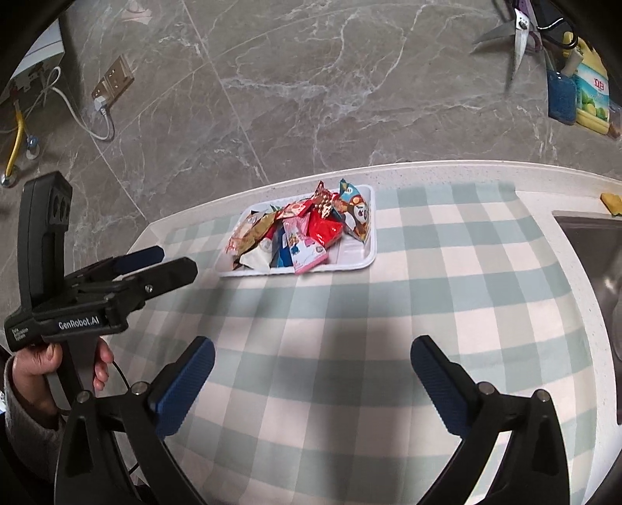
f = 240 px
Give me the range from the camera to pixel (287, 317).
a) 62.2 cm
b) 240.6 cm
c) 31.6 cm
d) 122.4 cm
c
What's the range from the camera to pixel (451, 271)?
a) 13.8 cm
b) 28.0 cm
b
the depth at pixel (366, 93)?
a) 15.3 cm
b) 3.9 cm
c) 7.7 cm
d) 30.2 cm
d
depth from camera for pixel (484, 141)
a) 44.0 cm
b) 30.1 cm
b
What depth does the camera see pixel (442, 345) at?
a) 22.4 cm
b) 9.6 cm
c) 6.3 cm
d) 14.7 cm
a
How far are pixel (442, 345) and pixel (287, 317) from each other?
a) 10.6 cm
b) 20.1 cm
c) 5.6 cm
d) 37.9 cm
b
